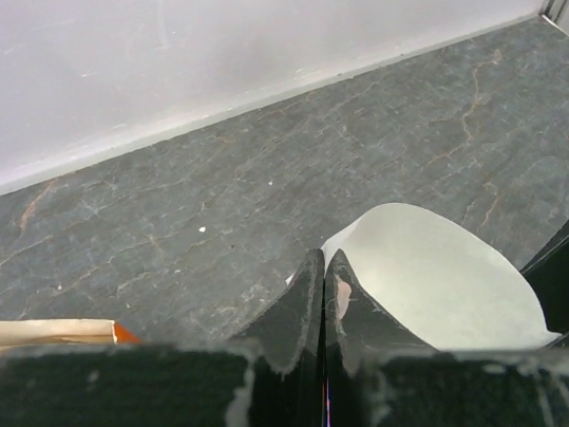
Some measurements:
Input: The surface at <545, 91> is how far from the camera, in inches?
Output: About 24.2in
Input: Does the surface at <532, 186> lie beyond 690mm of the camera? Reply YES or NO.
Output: NO
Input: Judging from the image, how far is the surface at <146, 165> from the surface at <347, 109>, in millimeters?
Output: About 273mm
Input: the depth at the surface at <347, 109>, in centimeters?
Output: About 61.9cm
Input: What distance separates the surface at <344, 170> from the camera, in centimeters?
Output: About 56.4cm
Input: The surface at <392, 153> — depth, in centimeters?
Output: About 57.4cm
